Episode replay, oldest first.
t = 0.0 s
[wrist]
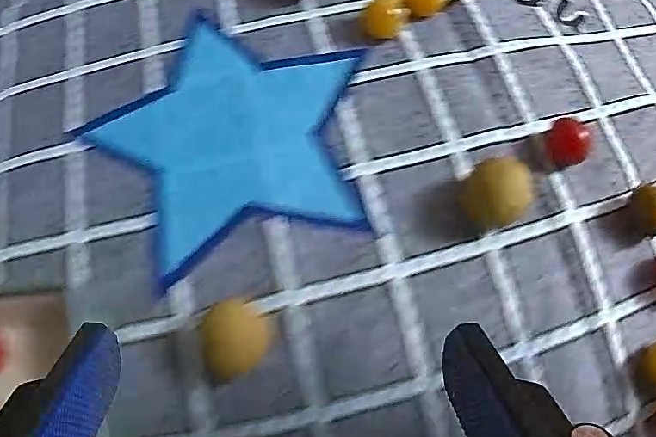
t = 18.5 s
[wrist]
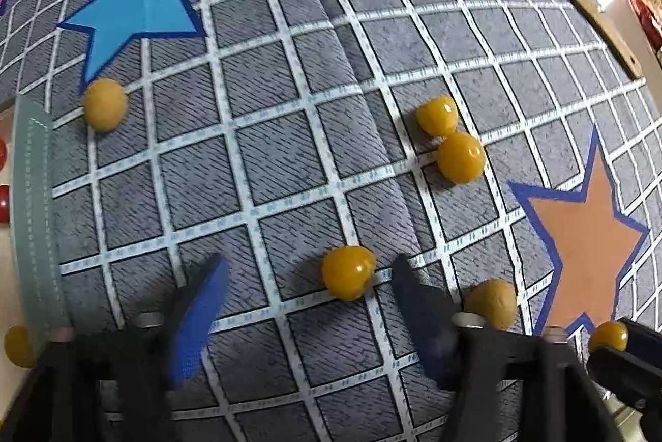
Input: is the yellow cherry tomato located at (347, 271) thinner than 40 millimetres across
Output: yep
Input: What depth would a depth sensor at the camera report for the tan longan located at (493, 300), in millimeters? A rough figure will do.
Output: It's 107 millimetres away.
